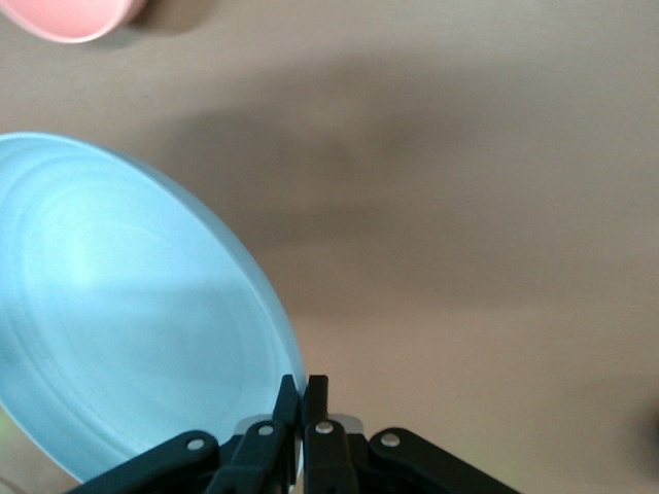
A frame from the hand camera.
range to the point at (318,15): 282 millimetres
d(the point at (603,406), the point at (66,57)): 599 millimetres
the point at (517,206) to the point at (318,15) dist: 210 millimetres
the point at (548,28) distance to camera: 260 millimetres
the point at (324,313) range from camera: 410 millimetres
